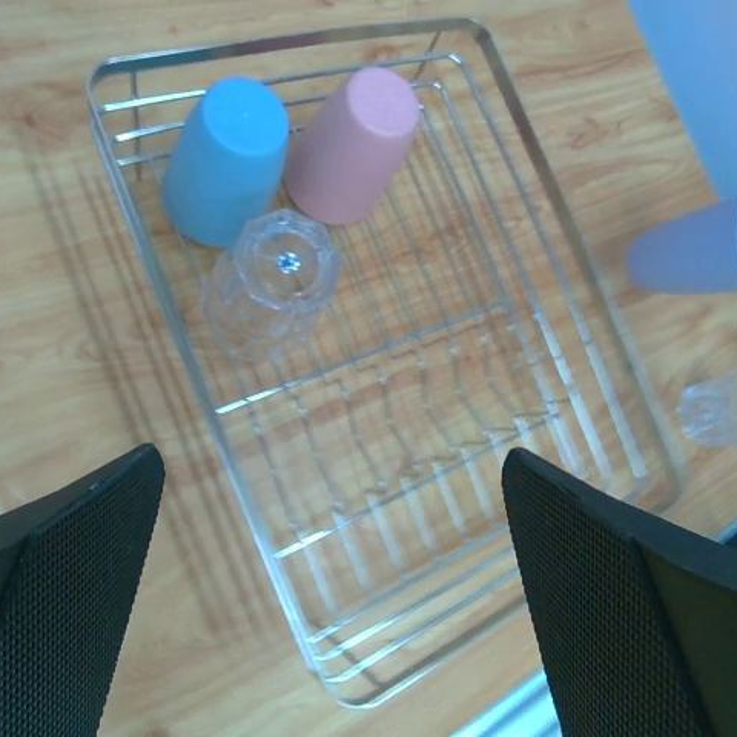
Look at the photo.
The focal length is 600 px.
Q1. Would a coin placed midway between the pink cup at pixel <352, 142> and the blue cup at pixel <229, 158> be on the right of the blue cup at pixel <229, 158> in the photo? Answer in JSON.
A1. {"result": "yes"}

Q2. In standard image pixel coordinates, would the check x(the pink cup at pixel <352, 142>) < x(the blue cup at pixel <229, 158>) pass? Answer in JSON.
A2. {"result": "no"}

